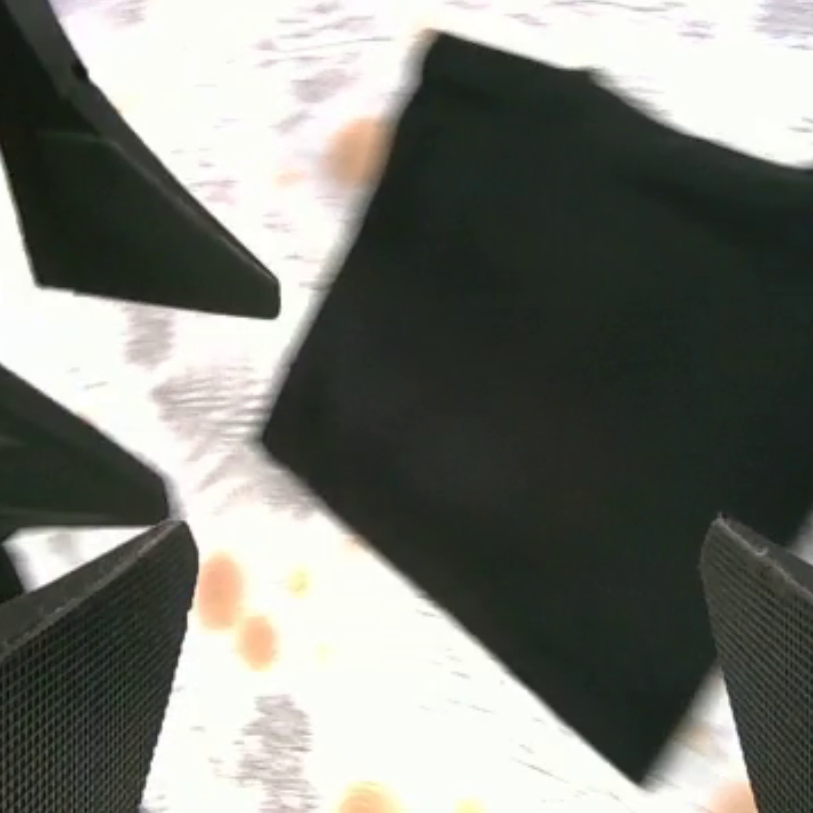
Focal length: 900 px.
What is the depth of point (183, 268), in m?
0.259
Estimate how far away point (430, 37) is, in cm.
44.9
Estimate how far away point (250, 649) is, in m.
0.442
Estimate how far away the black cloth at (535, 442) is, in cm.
36.3
